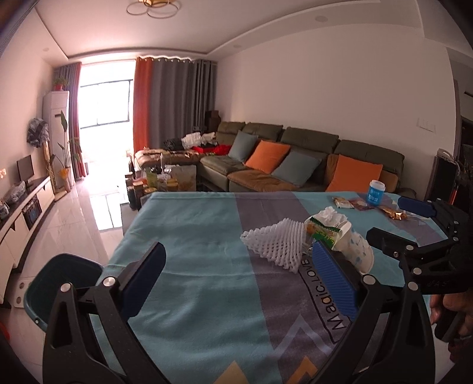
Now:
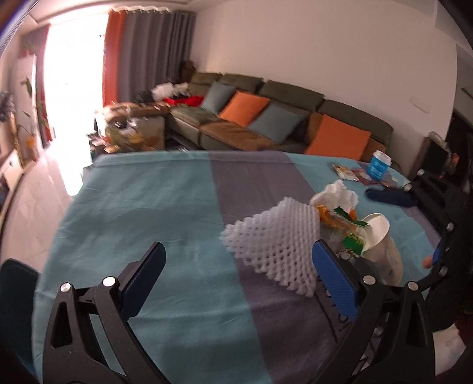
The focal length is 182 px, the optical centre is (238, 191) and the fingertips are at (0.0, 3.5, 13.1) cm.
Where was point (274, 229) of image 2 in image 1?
[274, 235]
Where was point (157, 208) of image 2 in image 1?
[201, 225]
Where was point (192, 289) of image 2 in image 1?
[221, 264]
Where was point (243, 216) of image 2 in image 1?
[255, 228]
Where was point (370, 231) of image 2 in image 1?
[341, 233]
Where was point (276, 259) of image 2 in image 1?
[273, 250]
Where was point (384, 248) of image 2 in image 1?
[347, 241]
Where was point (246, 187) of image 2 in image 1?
[260, 215]
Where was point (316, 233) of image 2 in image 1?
[303, 237]
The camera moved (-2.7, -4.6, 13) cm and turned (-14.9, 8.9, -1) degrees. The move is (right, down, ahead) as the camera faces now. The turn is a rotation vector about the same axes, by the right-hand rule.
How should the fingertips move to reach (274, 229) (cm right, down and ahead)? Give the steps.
In image 1: (274, 235)
Lens distortion: small
Corrected for the turn = (274, 235) rotated by (14.9, -8.9, 1) degrees = (244, 187)
Shift in y = 187 - 229 = -42 px
Pixels from centre = 187 - 191 = -4 px
Depth = (focal length * move down - pixels from centre * move ahead) / shift = (182 * (-4.6) - (-4) * 13) / (-42) = (-837.2 - (-52)) / (-42) = -785.2 / (-42) = 18.7 cm
Right of the camera ~ 3.9 cm
Down from the camera ~ 4.1 cm
From the fingertips = (right, down, depth) - fingertips = (3.9, 4.1, 18.7) - (0.0, 3.5, 13.1) = (3.9, 0.6, 5.6) cm
Between the fingers? no
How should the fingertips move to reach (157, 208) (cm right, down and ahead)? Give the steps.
In image 1: (201, 225)
Lens distortion: small
Corrected for the turn = (201, 225) rotated by (14.9, -8.9, 1) degrees = (171, 177)
Shift in y = 177 - 208 = -31 px
Pixels from centre = 177 - 191 = -14 px
Depth = (focal length * move down - pixels from centre * move ahead) / shift = (182 * (-4.6) - (-14) * 13) / (-31) = (-837.2 - (-182)) / (-31) = -655.2 / (-31) = 21.1 cm
Right of the camera ~ -10.1 cm
Down from the camera ~ 2.2 cm
From the fingertips = (right, down, depth) - fingertips = (-10.1, 2.2, 21.1) - (0.0, 3.5, 13.1) = (-10.1, -1.3, 8.0) cm
Between the fingers? no
